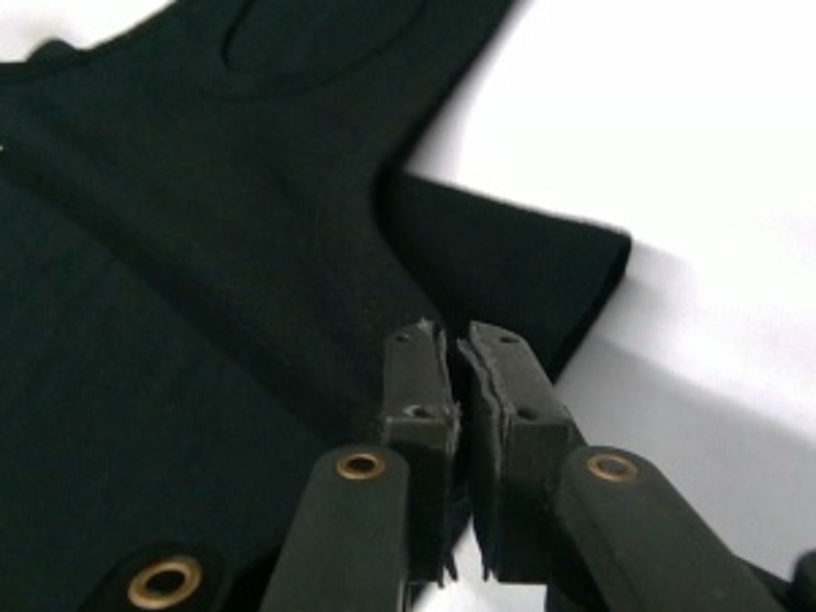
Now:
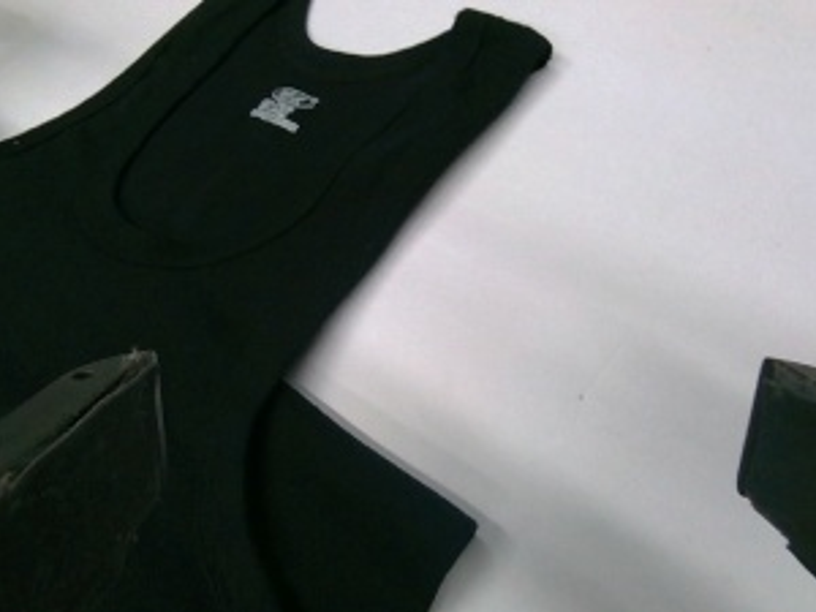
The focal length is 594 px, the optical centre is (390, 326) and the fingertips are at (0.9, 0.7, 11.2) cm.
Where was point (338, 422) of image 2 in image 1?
[459, 189]
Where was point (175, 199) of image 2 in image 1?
[279, 44]
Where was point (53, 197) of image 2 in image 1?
[165, 70]
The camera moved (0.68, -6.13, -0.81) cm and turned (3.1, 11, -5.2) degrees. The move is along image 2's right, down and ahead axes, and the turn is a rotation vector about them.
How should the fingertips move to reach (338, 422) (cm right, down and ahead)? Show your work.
In image 1: (459, 189)
Lens distortion: small
Corrected for the turn = (459, 189) rotated by (-3.1, -11, 5.2) degrees = (355, 225)
Shift in y = 225 - 422 = -197 px
Pixels from centre = 225 - 326 = -101 px
Depth = (focal length · move down - pixels from centre · move ahead) / shift = (594 · (-6.13) - (-101) · (-0.81)) / (-197) = (-3641.22 - 81.81) / (-197) = -3723.03 / (-197) = 18.9 cm
Right of the camera = (x - centre x) · depth / focal length = (338 - 390) · 18.9 / 594 = -1.7 cm
Down from the camera = (y - centre y) · depth / focal length = (422 - 326) · 18.9 / 594 = 3.1 cm
From the fingertips = (right, down, depth) - fingertips = (-1.7, 3.1, 18.9) - (0.9, 0.7, 11.2) = (-2.6, 2.4, 7.7) cm
If I closed now, would that point be between the fingertips? no
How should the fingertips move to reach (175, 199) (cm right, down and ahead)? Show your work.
In image 1: (279, 44)
Lens distortion: small
Corrected for the turn = (279, 44) rotated by (-3.1, -11, 5.2) degrees = (186, 55)
Shift in y = 55 - 199 = -144 px
Pixels from centre = 55 - 326 = -271 px
Depth = (focal length · move down - pixels from centre · move ahead) / shift = (594 · (-6.13) - (-271) · (-0.81)) / (-144) = (-3641.22 - 219.51) / (-144) = -3860.73 / (-144) = 26.8 cm
Right of the camera = (x - centre x) · depth / focal length = (175 - 390) · 26.8 / 594 = -9.7 cm
Down from the camera = (y - centre y) · depth / focal length = (199 - 326) · 26.8 / 594 = -5.7 cm
From the fingertips = (right, down, depth) - fingertips = (-9.7, -5.7, 26.8) - (0.9, 0.7, 11.2) = (-10.6, -6.4, 15.6) cm
If I closed now, would that point be between the fingertips? no
